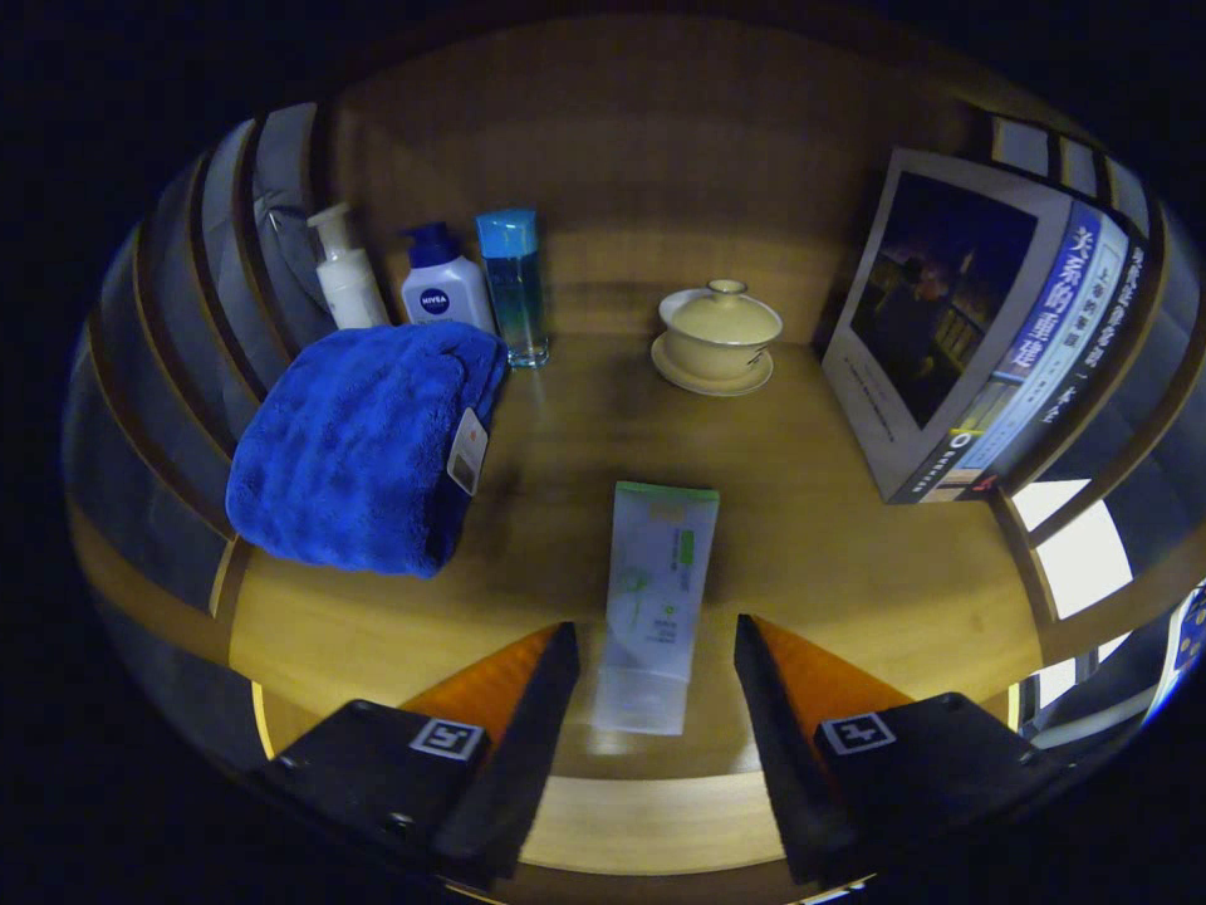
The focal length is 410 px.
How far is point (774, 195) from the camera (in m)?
0.254
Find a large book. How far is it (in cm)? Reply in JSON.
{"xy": [949, 321], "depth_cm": 18.4}
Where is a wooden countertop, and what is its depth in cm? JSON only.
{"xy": [849, 578], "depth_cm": 22.9}
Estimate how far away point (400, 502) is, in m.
0.186
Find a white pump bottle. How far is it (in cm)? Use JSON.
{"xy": [346, 273], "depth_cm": 23.0}
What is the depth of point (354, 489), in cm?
18.5
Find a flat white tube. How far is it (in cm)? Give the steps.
Position in the image: (656, 601)
Endpoints: (606, 606), (699, 615)
Size in pixels = √((699 - 606)² + (615 - 606)²) = 93 px
Actual size ≈ 5.2 cm
Distance from the camera = focal length · actual size / size in pixels = 410 · 5.2 / 93 = 22.9 cm
